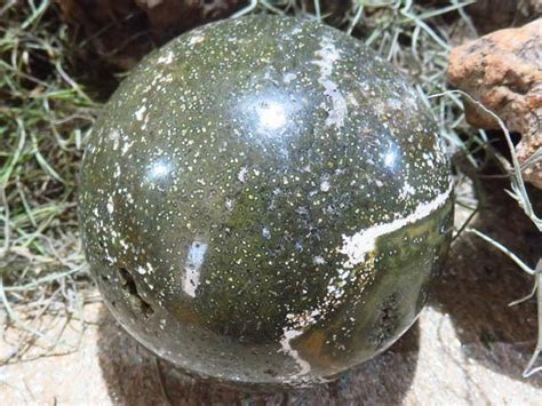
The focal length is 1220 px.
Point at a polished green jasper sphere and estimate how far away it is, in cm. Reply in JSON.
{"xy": [264, 201], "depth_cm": 23.6}
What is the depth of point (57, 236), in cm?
31.3
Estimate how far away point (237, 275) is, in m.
0.236
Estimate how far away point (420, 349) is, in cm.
28.3
